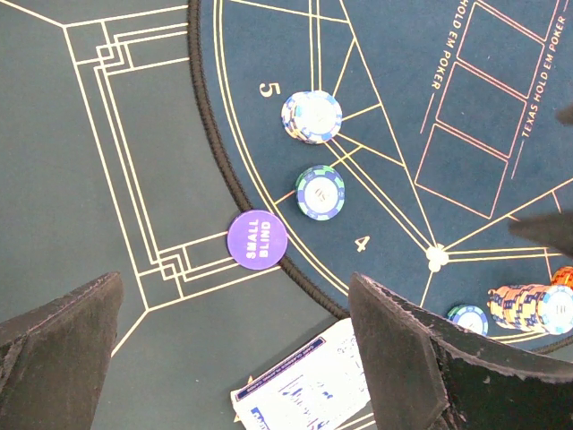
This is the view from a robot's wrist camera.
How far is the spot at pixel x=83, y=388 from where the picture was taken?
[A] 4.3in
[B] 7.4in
A
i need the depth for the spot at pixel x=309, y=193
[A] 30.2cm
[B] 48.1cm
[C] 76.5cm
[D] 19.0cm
A
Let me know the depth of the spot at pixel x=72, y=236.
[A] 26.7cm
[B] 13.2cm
A
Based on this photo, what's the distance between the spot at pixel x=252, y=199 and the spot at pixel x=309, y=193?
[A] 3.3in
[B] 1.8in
B
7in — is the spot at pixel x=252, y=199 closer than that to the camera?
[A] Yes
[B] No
B
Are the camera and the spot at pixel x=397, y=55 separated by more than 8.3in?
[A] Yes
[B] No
A
